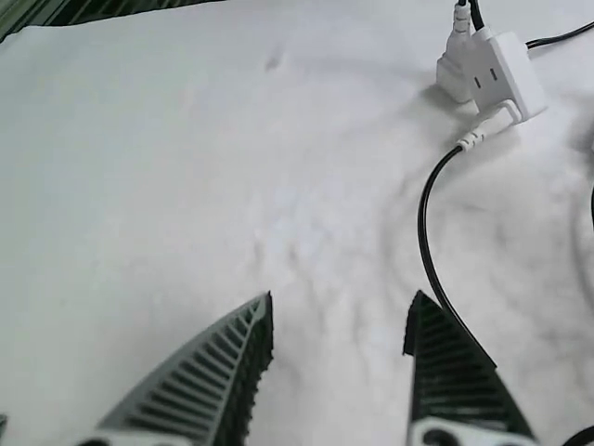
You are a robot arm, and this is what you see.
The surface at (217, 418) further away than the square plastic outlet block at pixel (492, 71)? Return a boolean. false
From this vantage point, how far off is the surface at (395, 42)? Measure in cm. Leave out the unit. 32.8
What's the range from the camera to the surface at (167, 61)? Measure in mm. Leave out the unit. 391
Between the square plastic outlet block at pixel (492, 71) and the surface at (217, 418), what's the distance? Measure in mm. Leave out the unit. 229
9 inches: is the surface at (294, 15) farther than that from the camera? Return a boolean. true
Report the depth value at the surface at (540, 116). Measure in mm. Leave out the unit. 253
